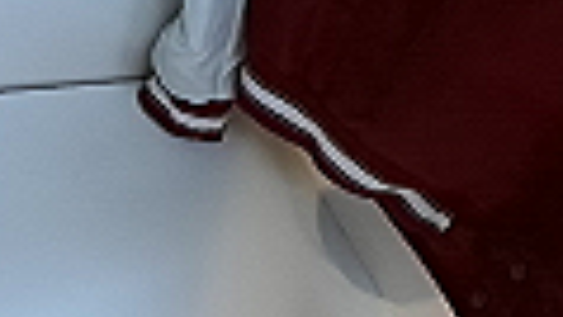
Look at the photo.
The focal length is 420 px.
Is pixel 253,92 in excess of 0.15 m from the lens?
Yes.
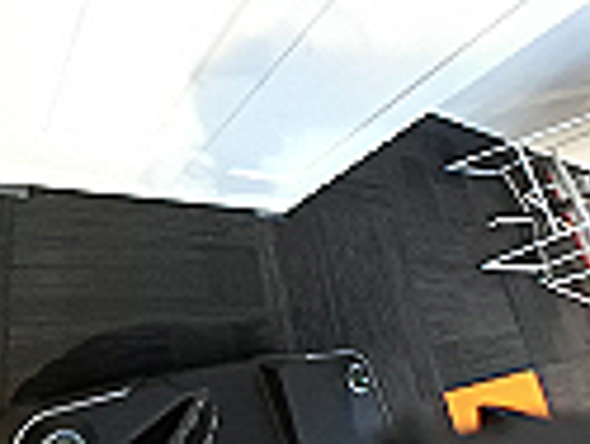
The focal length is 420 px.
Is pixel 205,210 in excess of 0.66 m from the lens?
Yes.
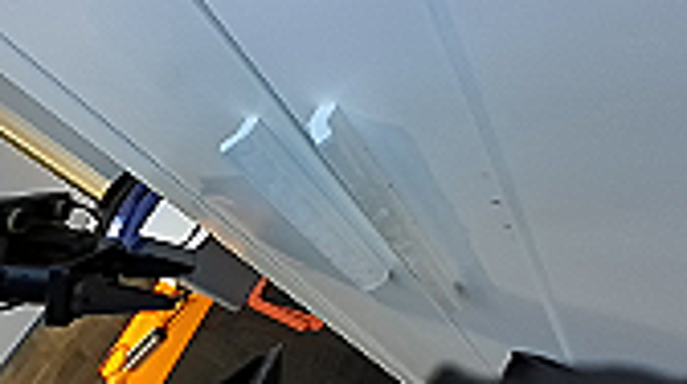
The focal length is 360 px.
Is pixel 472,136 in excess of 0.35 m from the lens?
No.
